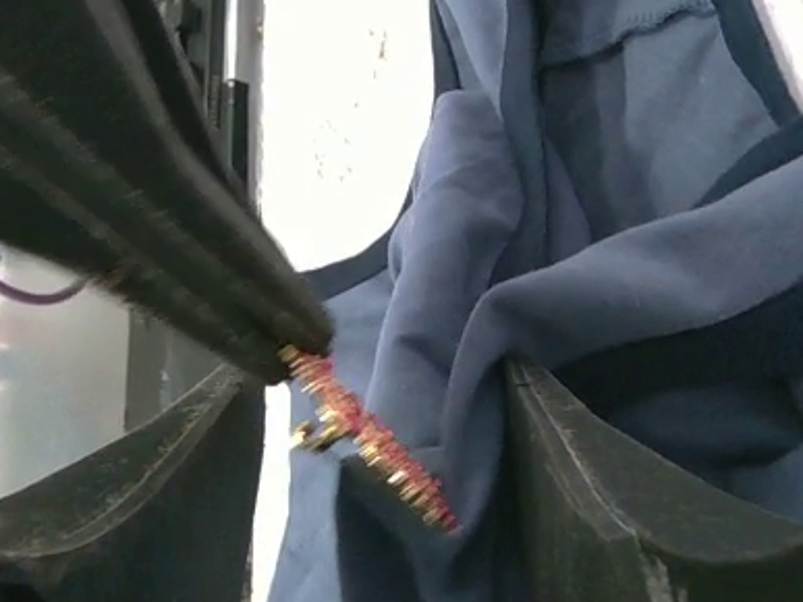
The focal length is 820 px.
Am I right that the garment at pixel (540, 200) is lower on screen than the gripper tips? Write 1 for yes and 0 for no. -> 0
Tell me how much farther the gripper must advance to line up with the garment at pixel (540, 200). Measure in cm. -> 7.1
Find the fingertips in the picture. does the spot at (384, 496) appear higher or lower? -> lower
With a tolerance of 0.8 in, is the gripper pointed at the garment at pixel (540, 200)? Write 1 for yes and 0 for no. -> 0
